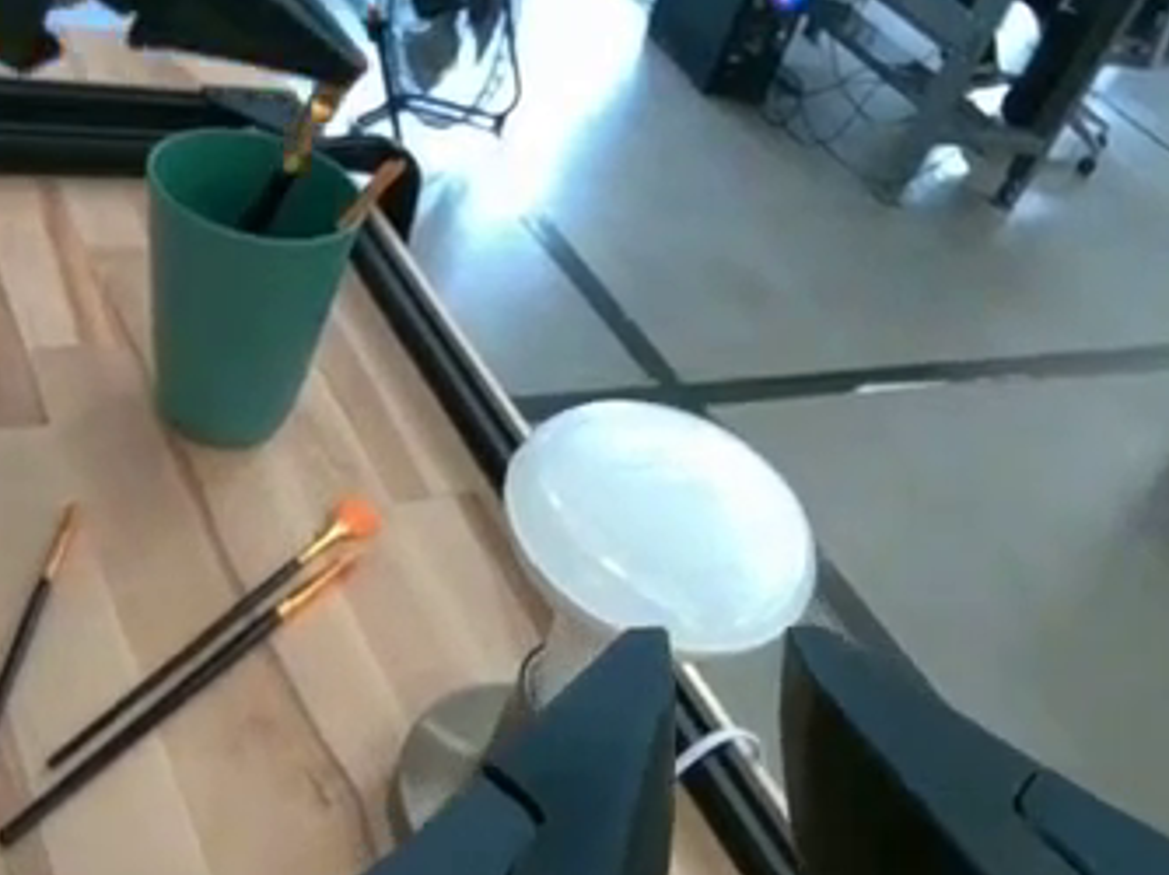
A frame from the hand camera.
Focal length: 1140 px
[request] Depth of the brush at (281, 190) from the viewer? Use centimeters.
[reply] The brush at (281, 190) lies at roughly 49.3cm from the camera.
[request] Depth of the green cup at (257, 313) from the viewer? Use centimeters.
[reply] The green cup at (257, 313) lies at roughly 46.7cm from the camera.
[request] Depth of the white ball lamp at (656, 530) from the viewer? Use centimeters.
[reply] The white ball lamp at (656, 530) lies at roughly 31.6cm from the camera.
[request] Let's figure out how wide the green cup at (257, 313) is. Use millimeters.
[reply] A gripper closing on the green cup at (257, 313) needs an opening of about 75mm.
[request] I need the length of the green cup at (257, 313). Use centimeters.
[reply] The physical length of the green cup at (257, 313) comes to roughly 13.8cm.
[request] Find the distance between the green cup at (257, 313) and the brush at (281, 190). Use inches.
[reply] From the green cup at (257, 313) to the brush at (281, 190) it is 2.5in.
